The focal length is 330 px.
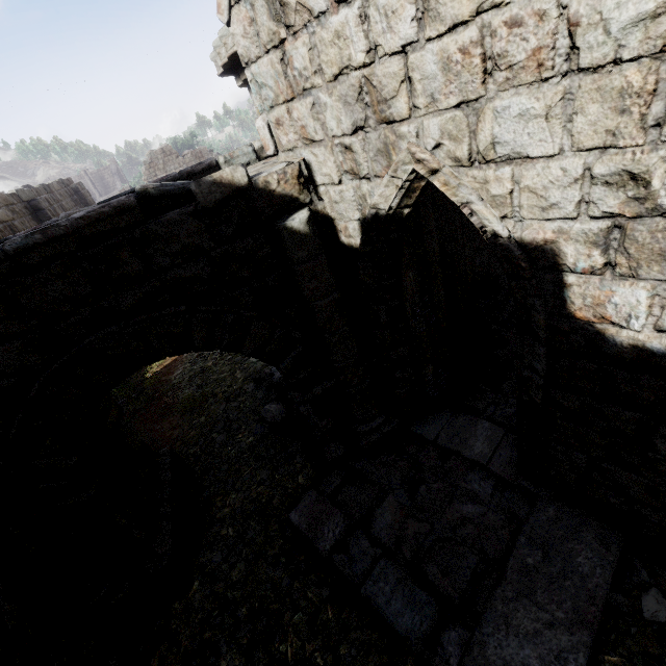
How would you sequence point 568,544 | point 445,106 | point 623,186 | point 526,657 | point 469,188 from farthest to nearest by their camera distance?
point 568,544, point 526,657, point 469,188, point 445,106, point 623,186

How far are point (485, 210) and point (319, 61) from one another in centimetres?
192

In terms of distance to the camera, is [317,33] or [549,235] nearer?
[549,235]

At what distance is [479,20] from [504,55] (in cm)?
25

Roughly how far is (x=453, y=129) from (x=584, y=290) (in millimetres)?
1548

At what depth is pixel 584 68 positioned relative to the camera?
1.82m

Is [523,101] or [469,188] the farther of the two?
[469,188]

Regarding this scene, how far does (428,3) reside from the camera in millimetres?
2121

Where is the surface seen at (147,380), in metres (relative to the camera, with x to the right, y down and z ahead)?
(-6.32, 1.61, 11.34)

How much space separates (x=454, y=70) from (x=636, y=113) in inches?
43.3

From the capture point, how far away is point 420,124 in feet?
8.51

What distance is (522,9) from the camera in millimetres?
1851

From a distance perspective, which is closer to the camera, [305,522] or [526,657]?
[526,657]

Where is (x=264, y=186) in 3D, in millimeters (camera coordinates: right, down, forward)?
(-721, -1547, 3523)

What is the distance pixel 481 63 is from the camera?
2117mm

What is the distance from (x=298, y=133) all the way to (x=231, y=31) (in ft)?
3.69

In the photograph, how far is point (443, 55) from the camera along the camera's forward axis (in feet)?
7.30

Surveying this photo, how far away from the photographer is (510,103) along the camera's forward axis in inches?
84.0

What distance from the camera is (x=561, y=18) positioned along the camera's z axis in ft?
5.81

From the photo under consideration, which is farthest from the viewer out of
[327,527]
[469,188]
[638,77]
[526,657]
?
[327,527]

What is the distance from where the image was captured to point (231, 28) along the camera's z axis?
330 centimetres

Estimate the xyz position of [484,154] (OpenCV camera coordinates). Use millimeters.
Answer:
(1097, -1293, 2412)

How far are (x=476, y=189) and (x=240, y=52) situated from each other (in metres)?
2.81
